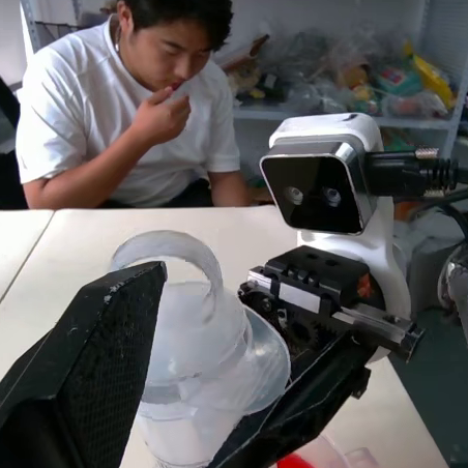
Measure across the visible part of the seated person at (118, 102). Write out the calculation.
Real size ≈ 45.0 cm
Edge pixels: (21, 104), (232, 101)
Apparent size = sqrt((232 - 21)^2 + (104 - 101)^2) = 211 px
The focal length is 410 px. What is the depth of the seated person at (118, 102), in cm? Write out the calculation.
Distance = focal length * real size / apparent size = 410 * 45.0 / 211 = 87.4 cm
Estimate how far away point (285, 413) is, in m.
0.123
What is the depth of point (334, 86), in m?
1.466
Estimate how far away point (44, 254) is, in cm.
49.6
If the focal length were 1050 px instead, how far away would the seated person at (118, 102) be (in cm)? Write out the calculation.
Distance = focal length * real size / apparent size = 1050 * 45.0 / 211 = 223.9 cm
